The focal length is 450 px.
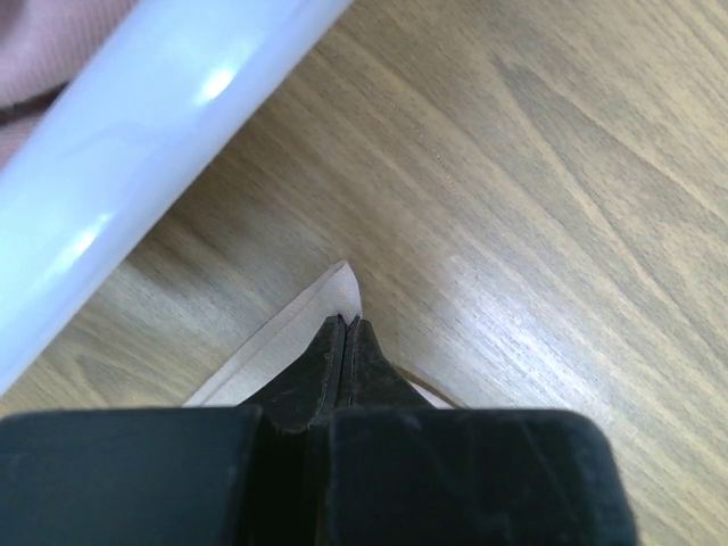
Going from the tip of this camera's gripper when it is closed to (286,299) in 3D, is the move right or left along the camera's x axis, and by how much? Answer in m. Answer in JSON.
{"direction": "left", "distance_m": 0.021}

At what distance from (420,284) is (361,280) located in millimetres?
20

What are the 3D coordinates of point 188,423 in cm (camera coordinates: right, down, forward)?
(-1.4, 1.1, 3.4)

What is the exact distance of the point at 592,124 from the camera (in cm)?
14.3

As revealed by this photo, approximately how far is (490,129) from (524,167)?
17 millimetres

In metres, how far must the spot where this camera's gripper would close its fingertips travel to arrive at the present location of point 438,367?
0.035

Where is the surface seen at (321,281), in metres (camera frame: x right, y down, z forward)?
(-0.015, 0.001, 0.149)

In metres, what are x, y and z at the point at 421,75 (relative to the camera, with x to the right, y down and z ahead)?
(0.017, -0.064, 0.139)

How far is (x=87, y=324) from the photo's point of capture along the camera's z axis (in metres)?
0.150

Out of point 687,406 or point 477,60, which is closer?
point 477,60

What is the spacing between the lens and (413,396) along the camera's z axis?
3.29 inches

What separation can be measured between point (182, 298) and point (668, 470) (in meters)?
0.188

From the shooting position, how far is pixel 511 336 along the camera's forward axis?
0.508 feet

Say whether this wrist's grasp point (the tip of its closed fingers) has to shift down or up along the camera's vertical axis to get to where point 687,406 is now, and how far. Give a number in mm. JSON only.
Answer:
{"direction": "down", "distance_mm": 31}

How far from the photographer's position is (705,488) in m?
0.168

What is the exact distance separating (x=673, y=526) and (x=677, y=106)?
0.509 ft

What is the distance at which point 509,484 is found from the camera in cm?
3.1

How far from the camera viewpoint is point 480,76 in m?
0.139

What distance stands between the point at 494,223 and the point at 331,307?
0.061 m

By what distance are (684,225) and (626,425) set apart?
7.4 centimetres

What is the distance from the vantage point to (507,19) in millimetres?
136

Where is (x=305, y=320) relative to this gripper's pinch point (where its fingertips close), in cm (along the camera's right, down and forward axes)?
(-1.5, -0.2, 0.2)

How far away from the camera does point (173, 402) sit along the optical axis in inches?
6.15
